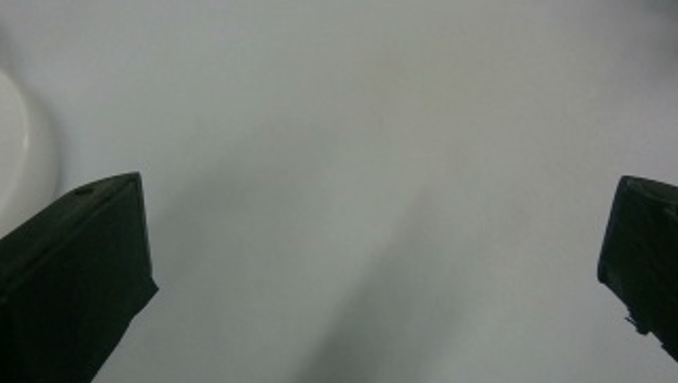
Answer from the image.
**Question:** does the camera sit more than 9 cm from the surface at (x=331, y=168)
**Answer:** yes

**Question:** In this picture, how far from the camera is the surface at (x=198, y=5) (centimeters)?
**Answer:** The surface at (x=198, y=5) sits about 24.7 cm away.

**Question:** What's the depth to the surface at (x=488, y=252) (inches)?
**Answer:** Roughly 7.8 in.

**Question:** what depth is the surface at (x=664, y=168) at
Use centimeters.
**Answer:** Somewhere near 22.6 cm.

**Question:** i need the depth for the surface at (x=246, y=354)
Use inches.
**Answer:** 6.7 in from the camera.

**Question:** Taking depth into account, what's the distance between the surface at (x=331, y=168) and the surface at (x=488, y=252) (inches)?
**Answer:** Looks like 3.0 in.

